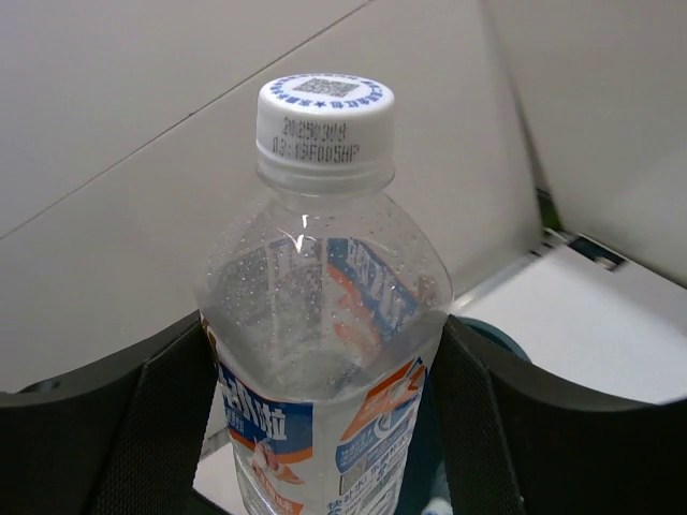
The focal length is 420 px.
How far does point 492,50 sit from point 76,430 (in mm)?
754

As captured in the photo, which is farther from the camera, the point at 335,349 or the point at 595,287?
the point at 595,287

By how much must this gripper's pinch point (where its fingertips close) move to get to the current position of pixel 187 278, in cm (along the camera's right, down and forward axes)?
(-23.8, 0.6, 50.6)

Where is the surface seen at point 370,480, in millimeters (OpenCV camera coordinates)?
(9, 70, 136)

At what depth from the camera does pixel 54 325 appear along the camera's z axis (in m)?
0.619

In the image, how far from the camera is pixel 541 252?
840mm

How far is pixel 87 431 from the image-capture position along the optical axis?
0.070m

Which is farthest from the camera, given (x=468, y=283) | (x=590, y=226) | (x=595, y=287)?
(x=468, y=283)

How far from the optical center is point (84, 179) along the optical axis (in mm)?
540

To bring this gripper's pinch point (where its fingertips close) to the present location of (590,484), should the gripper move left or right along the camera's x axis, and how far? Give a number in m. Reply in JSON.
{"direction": "right", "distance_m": 0.039}

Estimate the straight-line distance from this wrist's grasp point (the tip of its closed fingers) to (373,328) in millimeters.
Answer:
42

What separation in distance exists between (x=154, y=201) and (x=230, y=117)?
15.8 cm

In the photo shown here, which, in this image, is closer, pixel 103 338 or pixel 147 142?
pixel 147 142

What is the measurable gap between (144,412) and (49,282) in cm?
62.3

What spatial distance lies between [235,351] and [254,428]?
25 millimetres

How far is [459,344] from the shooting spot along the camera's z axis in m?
0.106

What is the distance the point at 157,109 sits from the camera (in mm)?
528

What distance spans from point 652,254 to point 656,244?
29mm

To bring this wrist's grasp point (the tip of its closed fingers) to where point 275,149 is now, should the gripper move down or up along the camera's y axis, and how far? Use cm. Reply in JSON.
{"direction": "up", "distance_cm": 4.3}

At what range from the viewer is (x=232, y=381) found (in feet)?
0.377

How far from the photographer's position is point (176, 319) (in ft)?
2.234

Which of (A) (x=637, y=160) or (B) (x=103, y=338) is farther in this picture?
(B) (x=103, y=338)

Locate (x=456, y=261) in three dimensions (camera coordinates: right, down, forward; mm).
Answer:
(228, -6, 851)

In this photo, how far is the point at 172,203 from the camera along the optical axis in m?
0.594

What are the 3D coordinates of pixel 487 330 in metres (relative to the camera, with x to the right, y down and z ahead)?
(0.155, 0.072, 0.450)

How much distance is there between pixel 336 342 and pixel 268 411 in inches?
1.03

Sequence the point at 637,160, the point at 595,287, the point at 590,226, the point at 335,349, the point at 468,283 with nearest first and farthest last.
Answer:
the point at 335,349, the point at 637,160, the point at 595,287, the point at 590,226, the point at 468,283
